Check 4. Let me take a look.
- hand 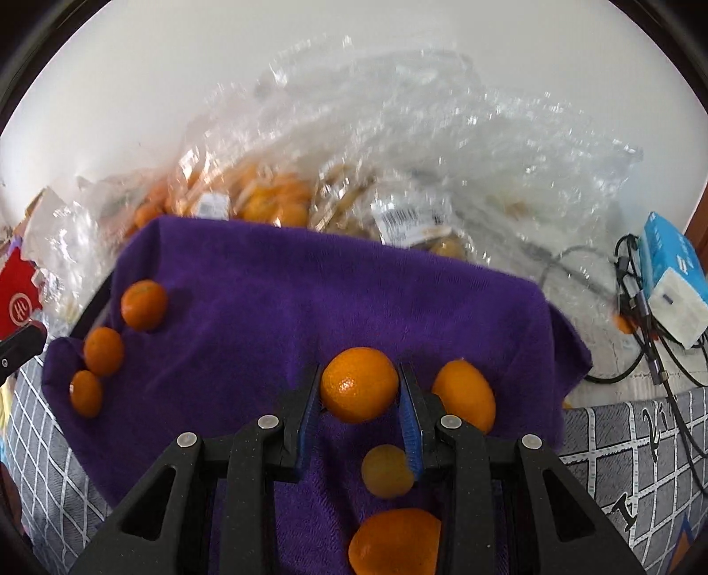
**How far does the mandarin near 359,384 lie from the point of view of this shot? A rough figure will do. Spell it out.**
ninety-eight millimetres

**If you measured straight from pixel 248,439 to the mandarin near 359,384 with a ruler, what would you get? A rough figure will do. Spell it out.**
forty-six millimetres

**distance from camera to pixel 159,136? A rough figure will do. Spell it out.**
two hundred sixty-one millimetres

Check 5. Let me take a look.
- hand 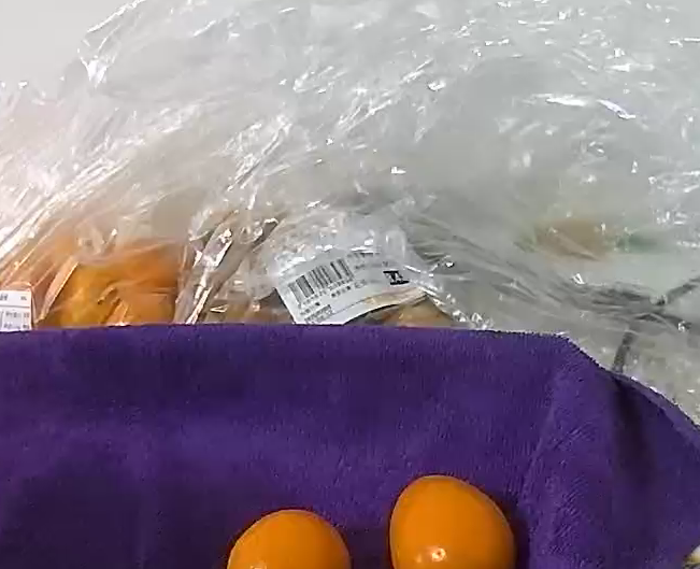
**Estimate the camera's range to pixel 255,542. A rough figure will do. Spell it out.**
one hundred fifty-eight millimetres

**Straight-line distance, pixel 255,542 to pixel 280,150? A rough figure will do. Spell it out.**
one hundred ninety-two millimetres

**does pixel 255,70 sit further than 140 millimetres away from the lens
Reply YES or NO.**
YES

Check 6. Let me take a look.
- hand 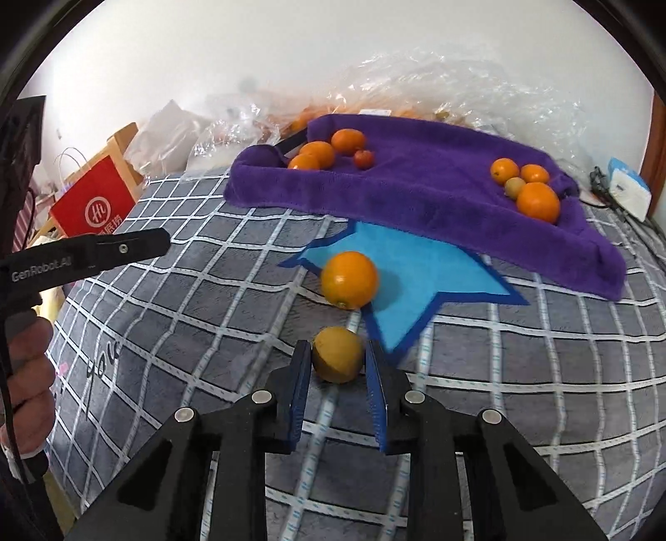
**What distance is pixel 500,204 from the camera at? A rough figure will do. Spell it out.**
one hundred ninety-six millimetres

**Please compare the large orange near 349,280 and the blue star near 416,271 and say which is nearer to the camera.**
the large orange

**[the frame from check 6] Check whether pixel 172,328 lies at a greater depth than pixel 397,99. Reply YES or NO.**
NO

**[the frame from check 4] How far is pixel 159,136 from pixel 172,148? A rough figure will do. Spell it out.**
thirty-four millimetres

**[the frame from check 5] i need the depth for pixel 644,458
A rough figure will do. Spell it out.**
one hundred seventy-five millimetres

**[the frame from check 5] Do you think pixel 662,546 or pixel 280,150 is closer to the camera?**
pixel 662,546

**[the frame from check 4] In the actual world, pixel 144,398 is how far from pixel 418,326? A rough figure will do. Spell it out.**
one hundred eighty-eight millimetres

